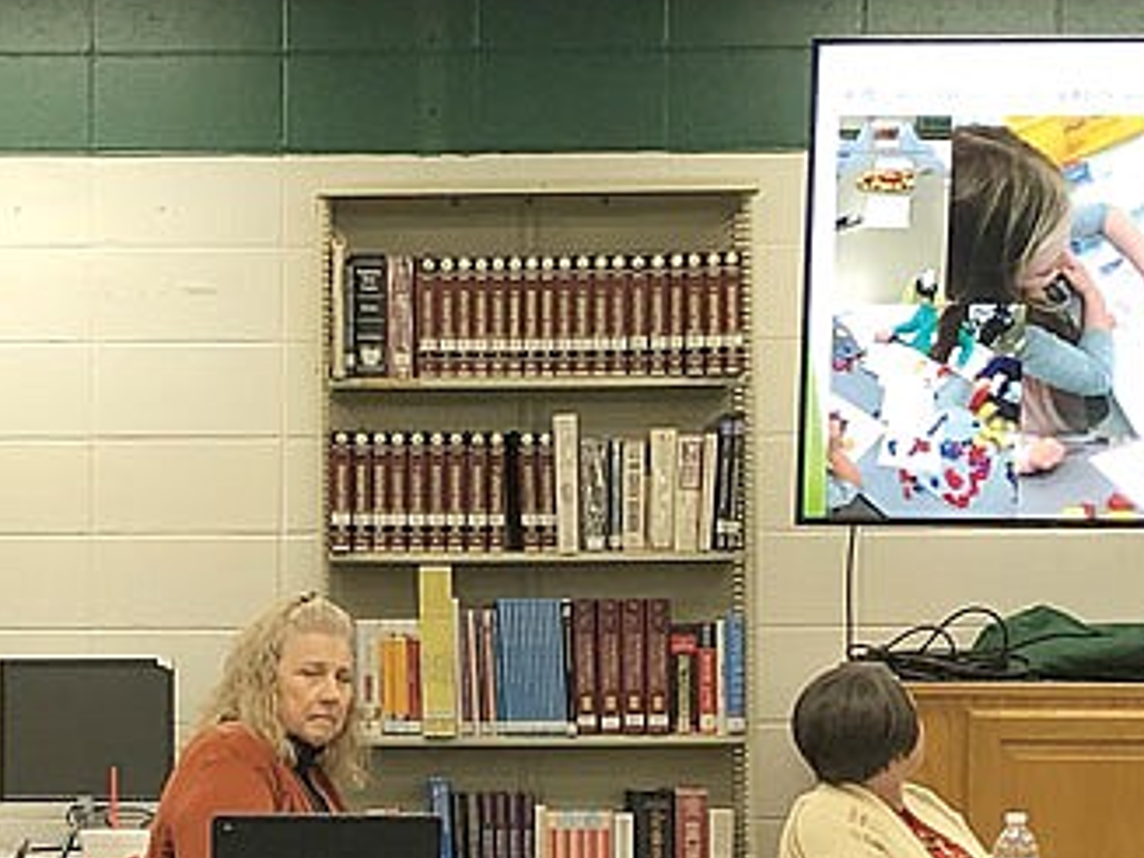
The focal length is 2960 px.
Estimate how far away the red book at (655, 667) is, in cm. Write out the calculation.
Endpoints: (658, 599), (655, 733)
True span ~ 29.9 cm
Apparent span = sqrt((658 - 655)**2 + (733 - 599)**2) = 134 px
Depth = focal length * true span / apparent span = 2960 * 29.9 / 134 = 660.5 cm
